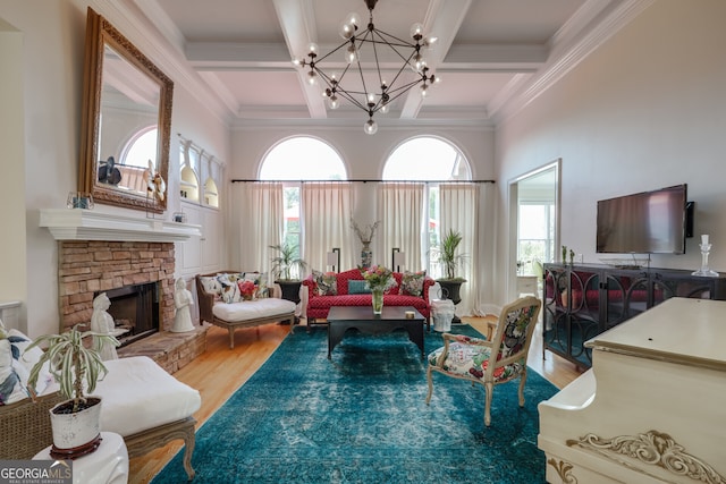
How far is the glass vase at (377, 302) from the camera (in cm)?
394.7
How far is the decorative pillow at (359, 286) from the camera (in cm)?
534.8
